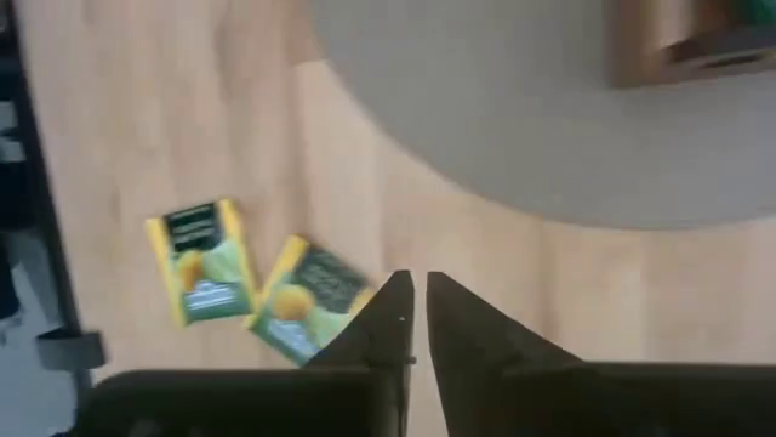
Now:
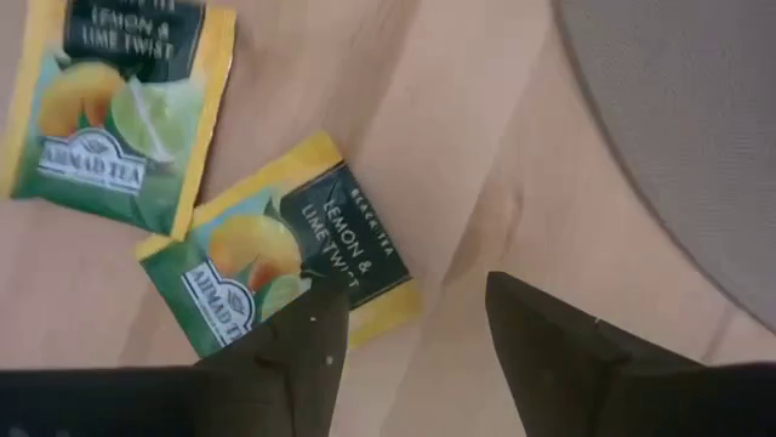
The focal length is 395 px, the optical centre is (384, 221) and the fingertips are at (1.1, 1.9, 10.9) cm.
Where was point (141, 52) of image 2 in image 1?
[201, 237]
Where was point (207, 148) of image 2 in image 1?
[249, 265]
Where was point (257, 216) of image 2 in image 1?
[287, 286]
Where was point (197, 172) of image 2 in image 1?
[251, 279]
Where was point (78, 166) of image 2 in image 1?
[202, 300]
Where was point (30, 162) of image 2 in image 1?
[184, 307]
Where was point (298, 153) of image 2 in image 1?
[288, 249]
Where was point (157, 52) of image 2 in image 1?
[207, 234]
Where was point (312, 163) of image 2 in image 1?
[295, 251]
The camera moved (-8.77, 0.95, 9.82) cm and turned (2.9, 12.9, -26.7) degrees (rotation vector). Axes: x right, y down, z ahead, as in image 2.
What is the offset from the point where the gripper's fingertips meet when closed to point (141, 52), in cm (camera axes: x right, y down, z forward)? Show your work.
Same point in image 1: (201, 237)
Lens distortion: small
Corrected for the turn = (201, 237) rotated by (-2.9, -12.9, 26.7) degrees = (92, 142)
Disparity in y = 142 - 52 = 90 px
Pixels from centre = 142 - 221 = -79 px
Depth = (focal length · move down - pixels from centre · move ahead) / disparity = (395 · 0.95 - (-79) · 9.82) / 90 = (375.25 - (-775.78)) / 90 = 1151.03 / 90 = 12.8 cm
Right of the camera ≈ -8.0 cm
Down from the camera ≈ -5.6 cm
Offset = (right, down, depth) - fingertips = (-8.0, -5.6, 12.8) - (1.1, 1.9, 10.9) = (-9.1, -7.5, 1.9) cm
Would closing now pinch that exact spot? no
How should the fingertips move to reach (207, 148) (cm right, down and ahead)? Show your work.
Same point in image 1: (249, 265)
Lens distortion: small
Corrected for the turn = (249, 265) rotated by (-2.9, -12.9, 26.7) degrees = (131, 196)
Disparity in x = 131 - 207 = -76 px
Pixels from centre = 131 - 384 = -253 px
Depth = (focal length · move right - pixels from centre · move ahead) / disparity = (395 · (-8.77) - (-253) · 9.82) / (-76) = (-3464.15 - (-2484.46)) / (-76) = -979.69 / (-76) = 12.9 cm
Right of the camera = (x - centre x) · depth / focal length = (207 - 384) · 12.9 / 395 = -5.8 cm
Down from the camera = (y - centre y) · depth / focal length = (148 - 221) · 12.9 / 395 = -2.4 cm
Offset = (right, down, depth) - fingertips = (-5.8, -2.4, 12.9) - (1.1, 1.9, 10.9) = (-6.9, -4.3, 2.0) cm
Would closing now pinch that exact spot? no
